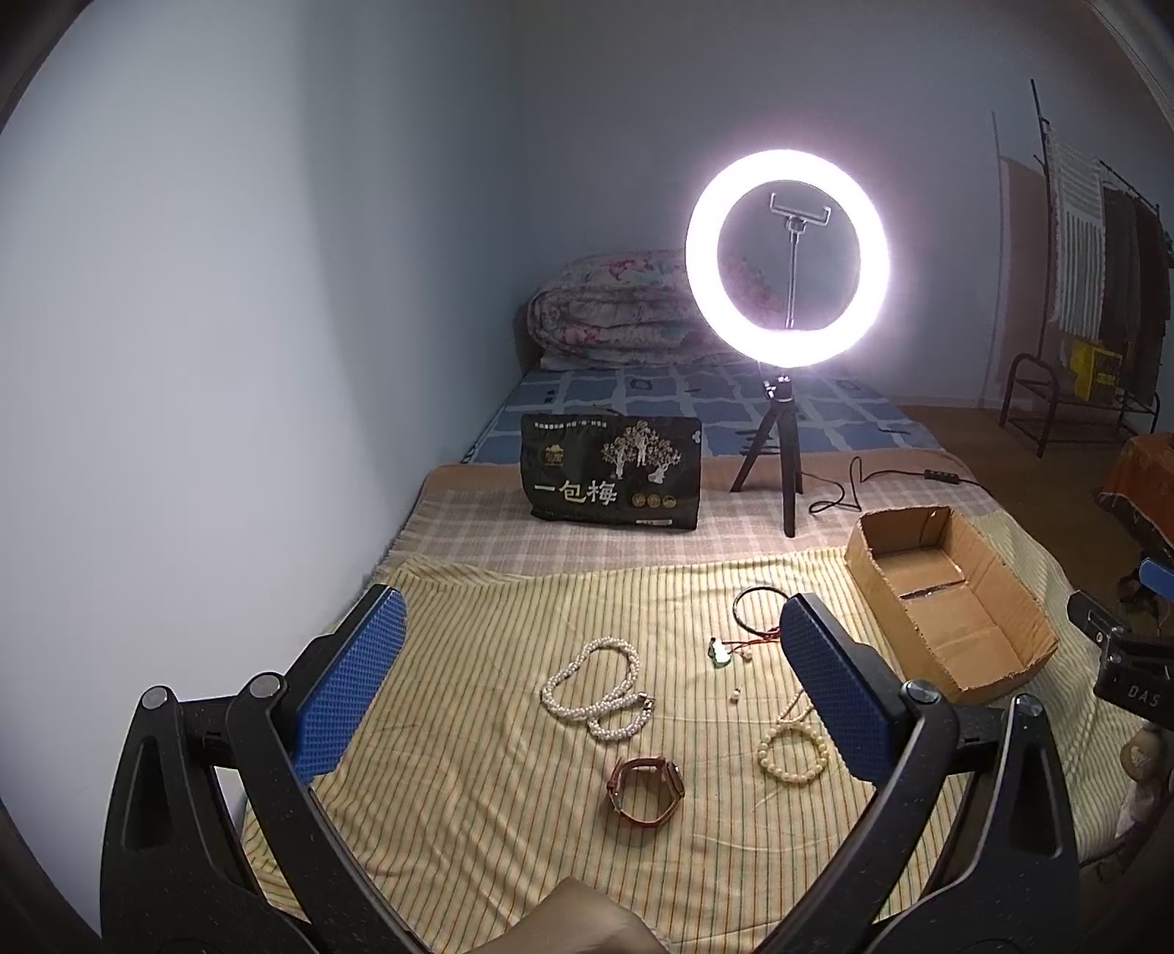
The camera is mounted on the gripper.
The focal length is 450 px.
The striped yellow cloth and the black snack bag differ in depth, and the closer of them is the striped yellow cloth.
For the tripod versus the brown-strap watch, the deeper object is the tripod.
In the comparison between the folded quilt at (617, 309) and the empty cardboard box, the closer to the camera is the empty cardboard box.
